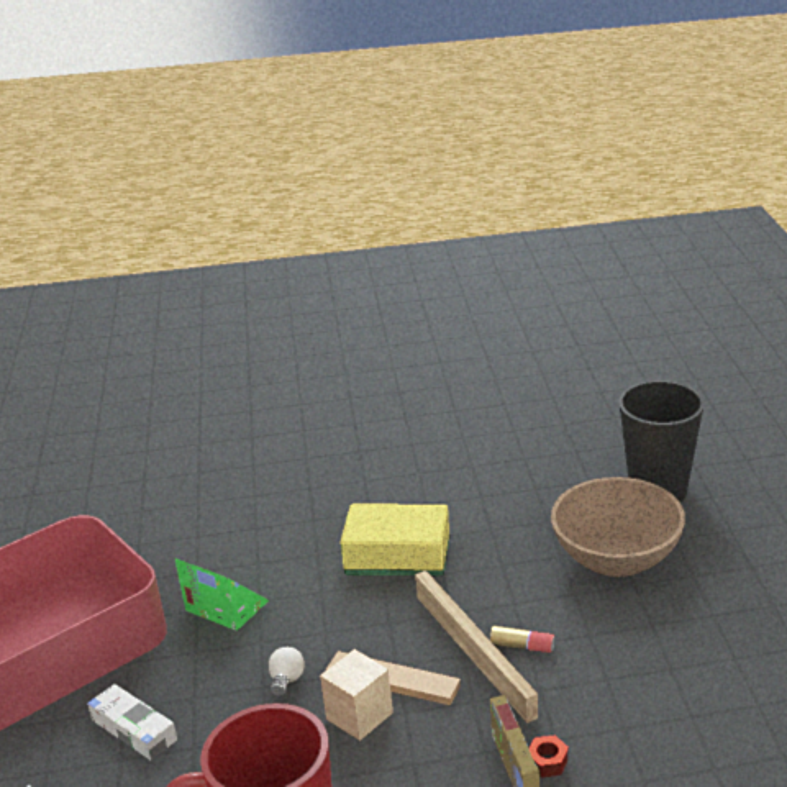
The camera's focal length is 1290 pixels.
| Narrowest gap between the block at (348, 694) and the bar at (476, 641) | 3 inches |
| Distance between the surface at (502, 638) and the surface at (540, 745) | 5 inches |
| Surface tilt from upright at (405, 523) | 90 degrees |
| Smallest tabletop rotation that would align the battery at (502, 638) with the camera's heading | 69 degrees |
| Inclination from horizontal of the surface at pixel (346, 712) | 90 degrees |
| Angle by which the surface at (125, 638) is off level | 90 degrees |
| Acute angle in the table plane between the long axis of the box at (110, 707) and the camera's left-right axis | 42 degrees |
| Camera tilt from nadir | 59 degrees |
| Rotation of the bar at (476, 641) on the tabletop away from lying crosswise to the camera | 63 degrees |
